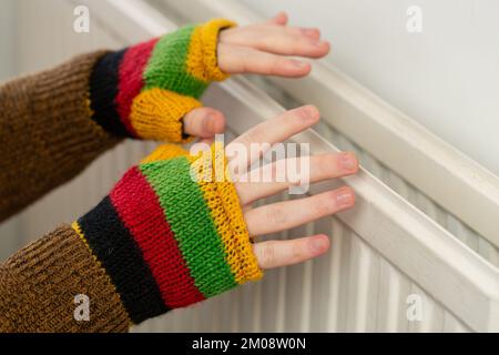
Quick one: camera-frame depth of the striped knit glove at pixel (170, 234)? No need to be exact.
72 cm

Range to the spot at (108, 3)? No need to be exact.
91 cm

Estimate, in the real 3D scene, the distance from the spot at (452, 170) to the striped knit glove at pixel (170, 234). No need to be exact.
18 cm

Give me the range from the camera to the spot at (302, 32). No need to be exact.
79 cm

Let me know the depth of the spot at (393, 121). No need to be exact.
75 cm

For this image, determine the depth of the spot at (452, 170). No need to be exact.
72 cm

